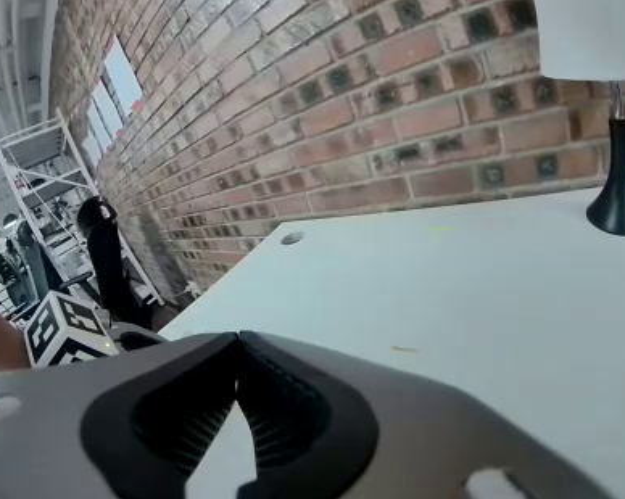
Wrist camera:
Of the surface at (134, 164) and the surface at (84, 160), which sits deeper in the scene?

surface at (84, 160)

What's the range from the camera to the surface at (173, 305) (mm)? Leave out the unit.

1866

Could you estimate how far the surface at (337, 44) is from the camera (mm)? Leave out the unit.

365

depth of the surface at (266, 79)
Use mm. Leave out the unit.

458

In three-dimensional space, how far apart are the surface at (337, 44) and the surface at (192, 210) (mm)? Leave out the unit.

801

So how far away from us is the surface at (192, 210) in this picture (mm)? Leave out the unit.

898

